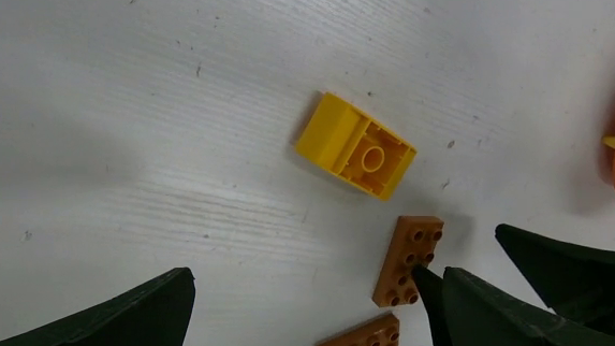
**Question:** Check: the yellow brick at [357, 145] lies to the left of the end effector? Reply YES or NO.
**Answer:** NO

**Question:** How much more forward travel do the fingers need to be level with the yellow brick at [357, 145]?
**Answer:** 7.7 centimeters

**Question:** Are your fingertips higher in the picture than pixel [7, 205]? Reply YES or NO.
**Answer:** NO

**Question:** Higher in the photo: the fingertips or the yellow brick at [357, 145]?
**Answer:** the yellow brick at [357, 145]

